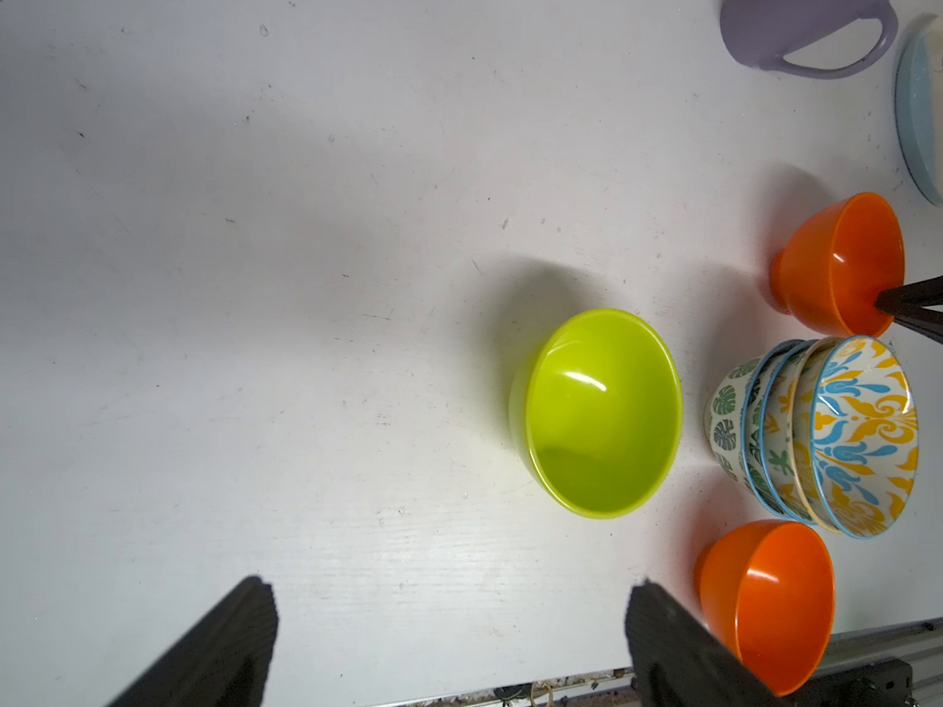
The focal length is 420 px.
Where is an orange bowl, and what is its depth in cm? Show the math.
Position in the image: (766, 573)
Opposite edges: (720, 539), (826, 645)
Apparent size = sqrt((826 - 720)^2 + (645 - 539)^2) = 150 px
Physical size: about 10.7 cm
Distance from the camera = focal length * physical size / apparent size = 420 * 10.7 / 150 = 30.0 cm
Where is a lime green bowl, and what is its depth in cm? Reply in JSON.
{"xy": [596, 390], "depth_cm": 28.0}
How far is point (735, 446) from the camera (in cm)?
29.4
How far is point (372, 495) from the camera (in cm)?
24.4
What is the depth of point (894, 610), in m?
0.446
